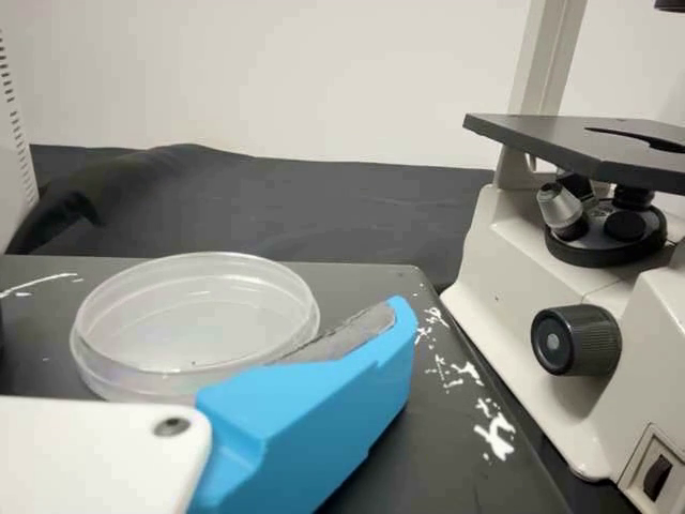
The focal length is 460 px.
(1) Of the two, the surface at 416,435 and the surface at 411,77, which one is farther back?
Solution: surface at 411,77
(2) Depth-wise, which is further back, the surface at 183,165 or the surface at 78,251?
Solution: surface at 183,165
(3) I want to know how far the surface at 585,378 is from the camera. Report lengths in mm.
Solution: 310
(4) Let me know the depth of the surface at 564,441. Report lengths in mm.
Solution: 309
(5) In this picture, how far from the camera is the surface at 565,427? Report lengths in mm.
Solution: 315
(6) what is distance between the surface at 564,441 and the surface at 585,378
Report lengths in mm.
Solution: 44
